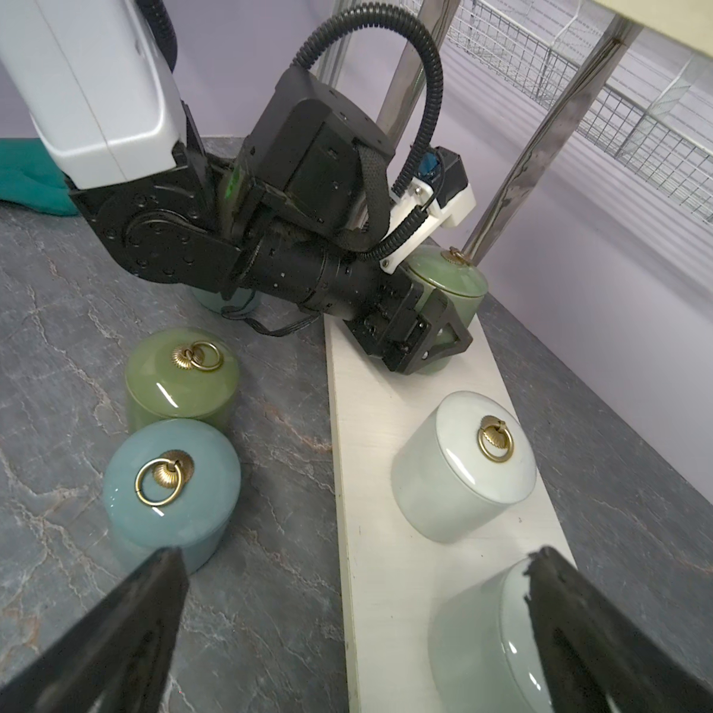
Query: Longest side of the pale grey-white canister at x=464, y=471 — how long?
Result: About 0.102 m.
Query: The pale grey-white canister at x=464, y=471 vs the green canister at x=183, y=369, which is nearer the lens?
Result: The pale grey-white canister.
